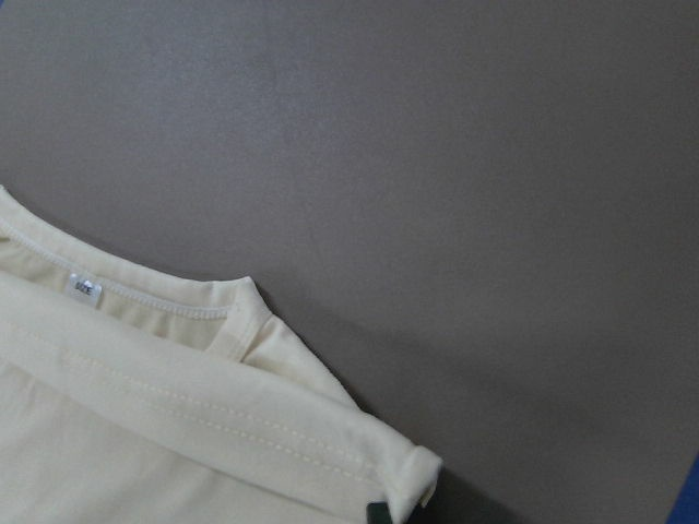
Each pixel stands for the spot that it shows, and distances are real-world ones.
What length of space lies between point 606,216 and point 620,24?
7.7 cm

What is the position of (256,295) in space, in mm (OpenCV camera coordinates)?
(-40, 15, 215)

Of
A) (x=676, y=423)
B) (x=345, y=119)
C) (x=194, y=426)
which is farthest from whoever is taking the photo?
(x=345, y=119)

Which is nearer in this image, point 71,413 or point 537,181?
point 537,181

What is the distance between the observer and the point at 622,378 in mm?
176

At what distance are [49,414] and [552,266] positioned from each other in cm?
22.4

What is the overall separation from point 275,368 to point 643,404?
0.134 meters

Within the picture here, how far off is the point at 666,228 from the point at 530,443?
3.58 inches

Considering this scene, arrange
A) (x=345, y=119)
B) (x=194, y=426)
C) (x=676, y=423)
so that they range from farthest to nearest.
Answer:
(x=345, y=119) > (x=194, y=426) > (x=676, y=423)

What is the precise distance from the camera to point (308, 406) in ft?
0.589

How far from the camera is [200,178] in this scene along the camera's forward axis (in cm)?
23.3

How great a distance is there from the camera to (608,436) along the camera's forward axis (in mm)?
174

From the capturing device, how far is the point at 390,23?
8.68 inches

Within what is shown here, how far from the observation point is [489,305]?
0.191 metres

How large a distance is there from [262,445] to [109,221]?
0.133 metres

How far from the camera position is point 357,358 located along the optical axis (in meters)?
0.201

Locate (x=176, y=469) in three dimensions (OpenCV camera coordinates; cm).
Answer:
(-7.0, 8.5, 20.4)

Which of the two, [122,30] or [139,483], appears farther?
[122,30]

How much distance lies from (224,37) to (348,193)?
4.04 inches

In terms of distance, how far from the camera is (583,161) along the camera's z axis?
19.1cm

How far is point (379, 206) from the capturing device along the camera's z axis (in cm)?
20.9

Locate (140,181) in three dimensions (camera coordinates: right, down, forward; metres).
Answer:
(-0.101, -0.038, 0.241)

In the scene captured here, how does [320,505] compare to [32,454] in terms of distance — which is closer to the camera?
[320,505]
